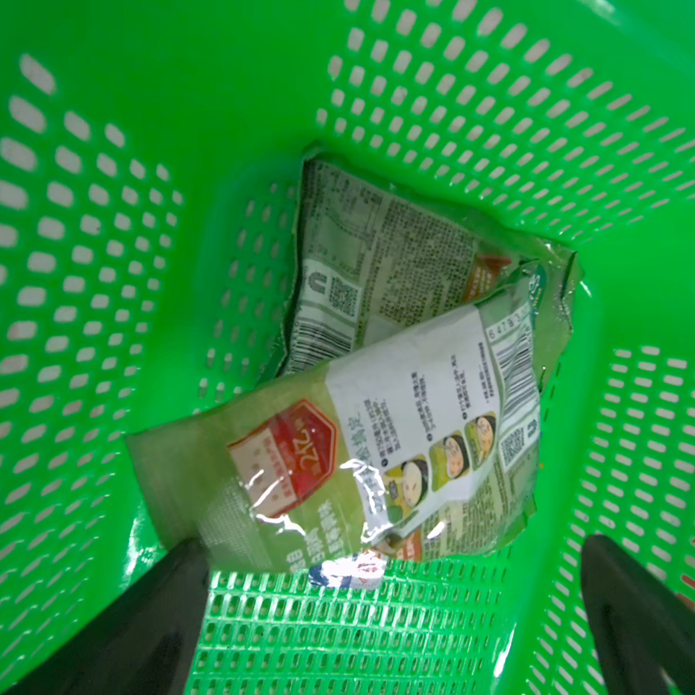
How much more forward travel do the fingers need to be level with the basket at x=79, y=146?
Close to 3.8 centimetres.
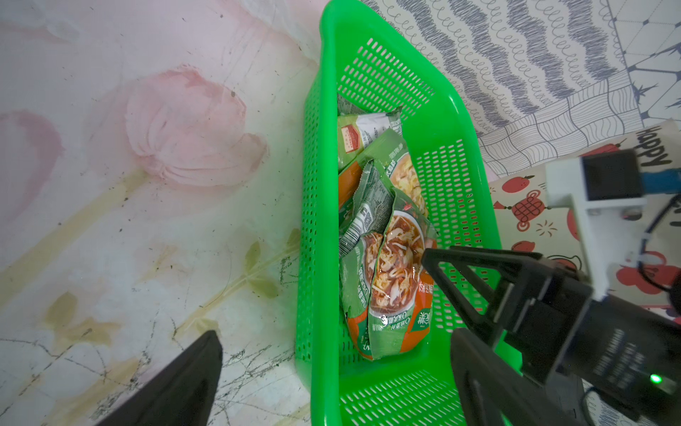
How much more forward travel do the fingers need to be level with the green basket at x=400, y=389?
Close to 7.3 centimetres.
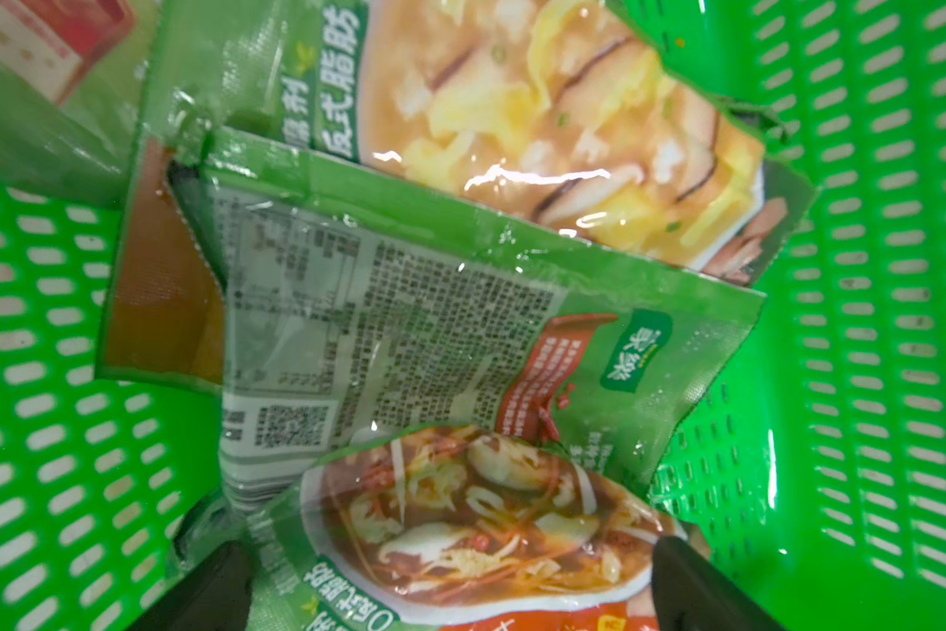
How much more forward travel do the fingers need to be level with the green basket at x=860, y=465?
Close to 4.0 centimetres.
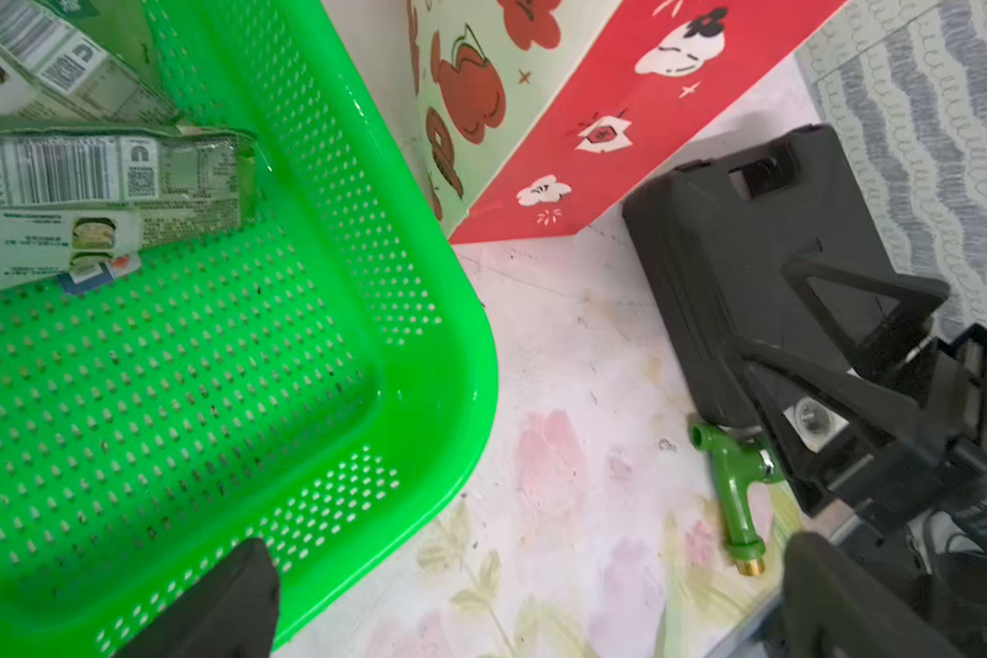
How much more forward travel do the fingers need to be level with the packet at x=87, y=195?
Close to 17.2 centimetres.
